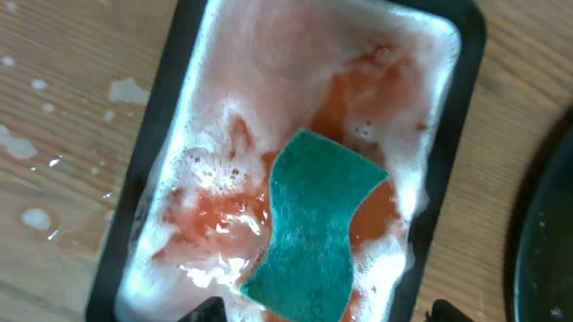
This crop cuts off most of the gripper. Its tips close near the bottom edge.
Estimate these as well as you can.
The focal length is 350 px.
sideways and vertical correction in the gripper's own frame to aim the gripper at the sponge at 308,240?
12 mm left; 51 mm down
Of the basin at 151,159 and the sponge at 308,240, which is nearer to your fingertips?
The sponge
